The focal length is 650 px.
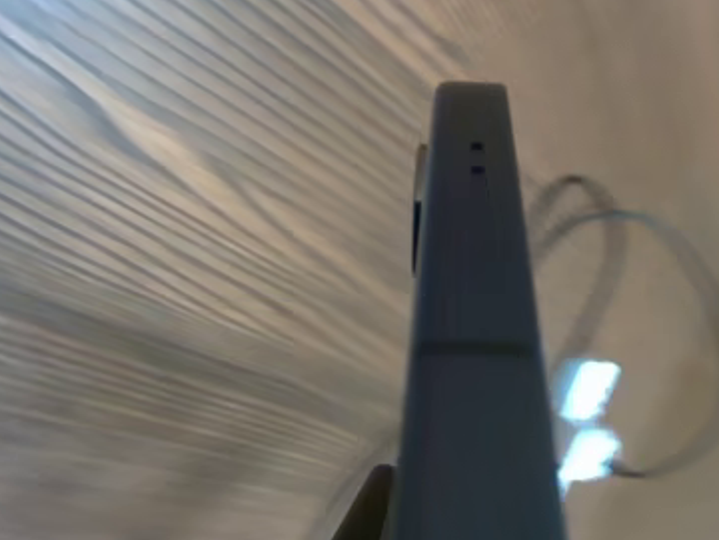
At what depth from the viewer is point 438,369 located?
0.075 m

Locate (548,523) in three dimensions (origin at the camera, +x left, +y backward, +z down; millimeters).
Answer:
(-18, -62, 25)

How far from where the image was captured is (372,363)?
38.2cm

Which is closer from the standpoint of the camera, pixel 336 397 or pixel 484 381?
pixel 484 381

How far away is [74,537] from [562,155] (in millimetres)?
362

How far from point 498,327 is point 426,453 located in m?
0.020

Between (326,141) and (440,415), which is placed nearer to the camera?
(440,415)

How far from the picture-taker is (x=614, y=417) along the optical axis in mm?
758

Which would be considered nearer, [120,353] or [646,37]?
[120,353]

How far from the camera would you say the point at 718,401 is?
89.0cm

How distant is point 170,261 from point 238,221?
1.29 inches

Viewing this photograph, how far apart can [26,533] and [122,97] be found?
0.568 feet

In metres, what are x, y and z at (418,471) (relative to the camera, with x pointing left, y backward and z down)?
(-0.006, -0.066, 0.021)

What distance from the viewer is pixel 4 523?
0.257m

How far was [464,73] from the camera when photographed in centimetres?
34.2

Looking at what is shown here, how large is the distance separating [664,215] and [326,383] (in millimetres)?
440

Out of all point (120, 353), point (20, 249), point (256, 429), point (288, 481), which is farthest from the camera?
point (288, 481)

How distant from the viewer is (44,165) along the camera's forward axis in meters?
0.219

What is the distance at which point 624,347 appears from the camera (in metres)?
0.687

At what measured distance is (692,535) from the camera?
85.1 cm

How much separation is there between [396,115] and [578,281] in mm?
291

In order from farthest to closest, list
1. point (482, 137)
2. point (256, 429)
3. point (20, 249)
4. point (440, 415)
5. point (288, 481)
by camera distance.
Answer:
point (288, 481)
point (256, 429)
point (20, 249)
point (482, 137)
point (440, 415)

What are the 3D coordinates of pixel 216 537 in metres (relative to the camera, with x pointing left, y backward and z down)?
(0.073, -0.344, 0.138)
